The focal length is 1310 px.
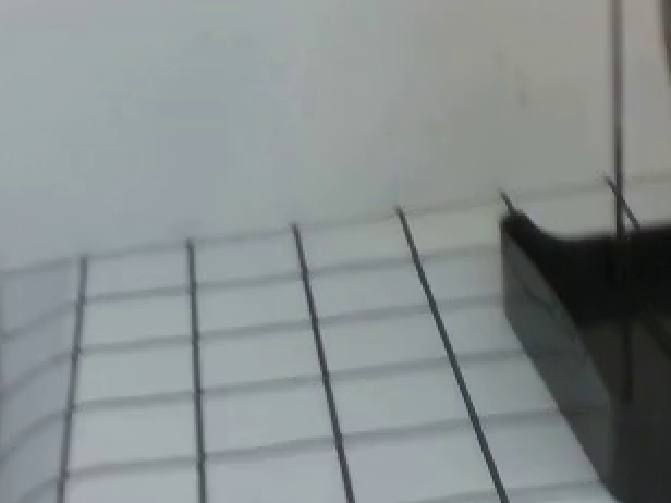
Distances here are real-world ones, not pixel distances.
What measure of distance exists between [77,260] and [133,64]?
0.108 meters

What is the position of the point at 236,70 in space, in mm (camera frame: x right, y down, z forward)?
(-46, -85, 612)

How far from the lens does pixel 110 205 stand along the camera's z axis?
0.639m

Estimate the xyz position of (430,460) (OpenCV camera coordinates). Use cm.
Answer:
(3.5, 7.8, 49.3)

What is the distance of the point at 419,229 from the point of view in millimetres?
649

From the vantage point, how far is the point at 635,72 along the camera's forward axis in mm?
643

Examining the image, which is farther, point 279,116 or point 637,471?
point 279,116

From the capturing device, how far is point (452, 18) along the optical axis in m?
0.614

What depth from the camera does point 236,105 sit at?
24.47 inches

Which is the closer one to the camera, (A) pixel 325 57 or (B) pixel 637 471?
(B) pixel 637 471

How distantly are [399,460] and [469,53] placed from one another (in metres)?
0.220

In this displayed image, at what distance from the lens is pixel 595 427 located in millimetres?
470

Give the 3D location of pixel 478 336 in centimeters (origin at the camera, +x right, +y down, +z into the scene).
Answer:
(6.1, 3.6, 56.3)

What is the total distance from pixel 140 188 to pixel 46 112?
0.059 metres

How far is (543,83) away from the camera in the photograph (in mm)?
639

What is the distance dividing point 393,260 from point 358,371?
9.1cm

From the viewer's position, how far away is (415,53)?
620 millimetres

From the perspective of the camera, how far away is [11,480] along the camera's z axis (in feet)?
1.680

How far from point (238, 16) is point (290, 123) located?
6.0 centimetres

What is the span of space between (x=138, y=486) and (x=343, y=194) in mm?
214

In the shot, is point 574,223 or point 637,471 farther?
point 574,223
